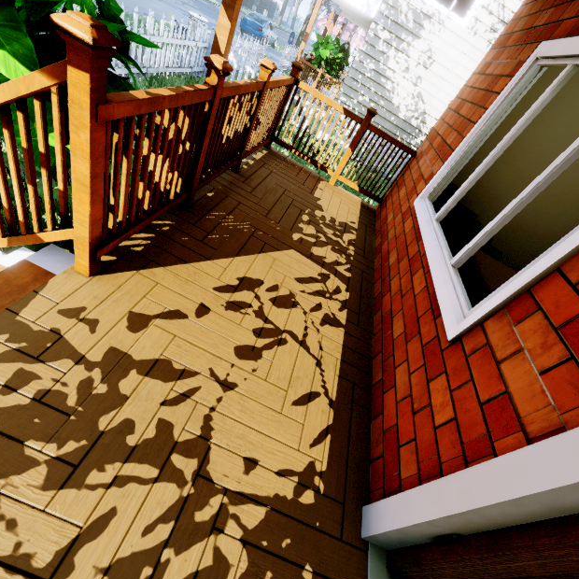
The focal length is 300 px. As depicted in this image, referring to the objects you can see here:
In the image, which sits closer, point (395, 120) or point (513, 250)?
point (513, 250)

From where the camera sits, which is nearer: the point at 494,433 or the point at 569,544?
the point at 569,544

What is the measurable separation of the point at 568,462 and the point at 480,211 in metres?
4.30

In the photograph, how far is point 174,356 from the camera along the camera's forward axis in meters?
1.59

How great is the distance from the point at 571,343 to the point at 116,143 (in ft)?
6.50

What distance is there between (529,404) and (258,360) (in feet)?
4.21

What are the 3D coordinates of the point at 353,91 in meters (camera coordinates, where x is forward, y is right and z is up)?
(10.56, 2.24, 6.92)

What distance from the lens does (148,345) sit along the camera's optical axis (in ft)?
5.15

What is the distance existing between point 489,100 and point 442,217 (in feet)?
3.93

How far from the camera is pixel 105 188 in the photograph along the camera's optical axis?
1453mm

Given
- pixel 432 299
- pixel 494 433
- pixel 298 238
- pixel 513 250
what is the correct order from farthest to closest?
1. pixel 513 250
2. pixel 298 238
3. pixel 432 299
4. pixel 494 433

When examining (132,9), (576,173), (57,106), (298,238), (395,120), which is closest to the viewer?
(57,106)

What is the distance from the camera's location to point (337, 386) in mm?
1932

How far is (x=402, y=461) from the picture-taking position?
144 cm

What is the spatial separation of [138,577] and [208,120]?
2.41m

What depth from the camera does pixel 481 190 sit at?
4.13 metres

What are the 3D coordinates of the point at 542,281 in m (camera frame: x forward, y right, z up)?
(1.22, 1.03, 0.03)

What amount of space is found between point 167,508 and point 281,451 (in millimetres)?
552

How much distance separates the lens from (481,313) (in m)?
1.41

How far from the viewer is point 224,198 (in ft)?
9.59

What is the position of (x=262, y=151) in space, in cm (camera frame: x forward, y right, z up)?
(423, -38, 194)

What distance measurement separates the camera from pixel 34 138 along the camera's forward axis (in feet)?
6.36

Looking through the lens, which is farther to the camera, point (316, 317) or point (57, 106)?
point (316, 317)
